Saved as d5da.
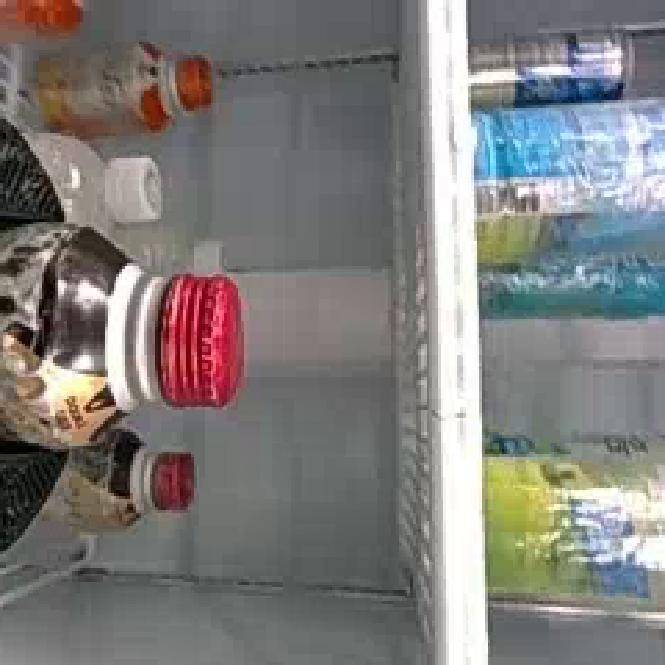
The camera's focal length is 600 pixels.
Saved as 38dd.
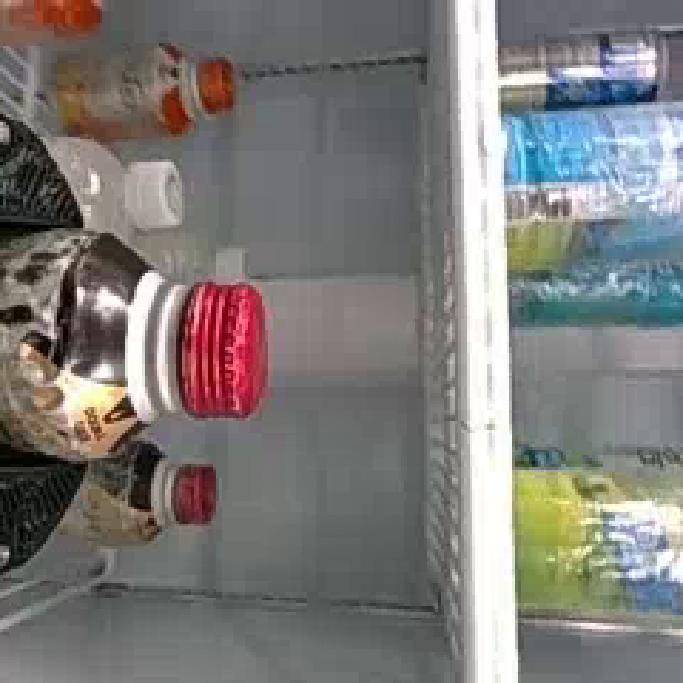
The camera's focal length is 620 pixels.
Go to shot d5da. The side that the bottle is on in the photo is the left.
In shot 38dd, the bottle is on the left.
